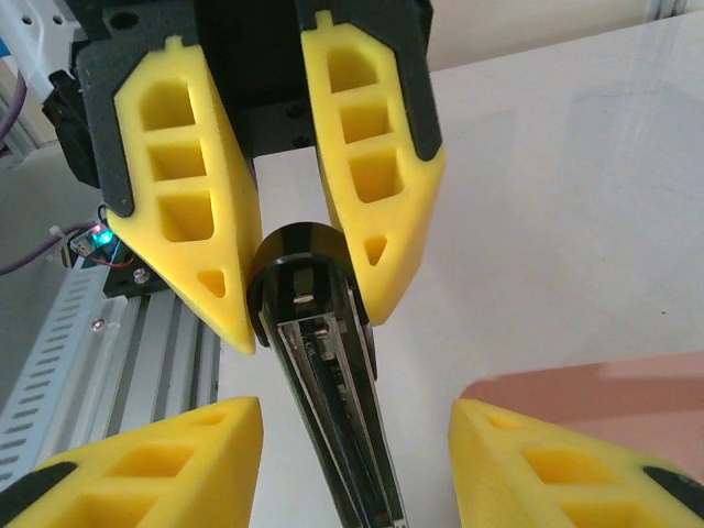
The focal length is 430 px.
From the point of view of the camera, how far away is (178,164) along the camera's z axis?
9.4cm

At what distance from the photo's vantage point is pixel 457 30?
0.66 metres

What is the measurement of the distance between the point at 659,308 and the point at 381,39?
0.875 ft

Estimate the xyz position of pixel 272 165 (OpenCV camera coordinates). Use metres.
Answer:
(-0.089, -0.113, 0.495)

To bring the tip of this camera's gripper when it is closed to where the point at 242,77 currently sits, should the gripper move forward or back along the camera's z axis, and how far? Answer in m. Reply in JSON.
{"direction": "forward", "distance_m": 0.031}

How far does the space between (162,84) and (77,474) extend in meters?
0.07

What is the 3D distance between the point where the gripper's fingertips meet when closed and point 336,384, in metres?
0.01

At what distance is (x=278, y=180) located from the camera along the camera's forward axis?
46.6cm

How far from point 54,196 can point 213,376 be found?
39.6cm

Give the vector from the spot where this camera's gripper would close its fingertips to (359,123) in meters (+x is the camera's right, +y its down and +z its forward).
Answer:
(0.001, -0.064, 0.001)

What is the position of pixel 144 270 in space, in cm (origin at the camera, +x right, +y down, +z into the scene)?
(-17.6, 0.5, 36.9)

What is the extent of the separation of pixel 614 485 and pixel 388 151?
0.228ft

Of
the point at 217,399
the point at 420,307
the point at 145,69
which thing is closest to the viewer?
the point at 145,69

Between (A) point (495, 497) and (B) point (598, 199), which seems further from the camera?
(B) point (598, 199)

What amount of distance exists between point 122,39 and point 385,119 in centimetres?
6.0

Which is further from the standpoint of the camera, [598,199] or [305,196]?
[305,196]

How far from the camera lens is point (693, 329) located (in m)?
0.25

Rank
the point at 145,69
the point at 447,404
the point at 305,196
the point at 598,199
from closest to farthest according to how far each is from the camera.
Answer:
the point at 145,69 → the point at 447,404 → the point at 598,199 → the point at 305,196

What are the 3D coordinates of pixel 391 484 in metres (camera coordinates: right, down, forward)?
(0.012, 0.062, 0.121)

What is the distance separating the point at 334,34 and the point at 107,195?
59mm

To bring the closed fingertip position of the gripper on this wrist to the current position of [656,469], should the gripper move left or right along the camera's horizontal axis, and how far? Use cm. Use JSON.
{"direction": "right", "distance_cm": 4.4}

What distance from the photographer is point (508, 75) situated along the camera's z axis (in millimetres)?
575

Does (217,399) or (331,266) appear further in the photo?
(217,399)

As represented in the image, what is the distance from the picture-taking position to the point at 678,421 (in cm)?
21.6

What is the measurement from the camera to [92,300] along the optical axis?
0.36 meters

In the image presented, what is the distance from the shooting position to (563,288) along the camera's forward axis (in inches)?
11.50

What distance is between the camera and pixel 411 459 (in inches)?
8.90
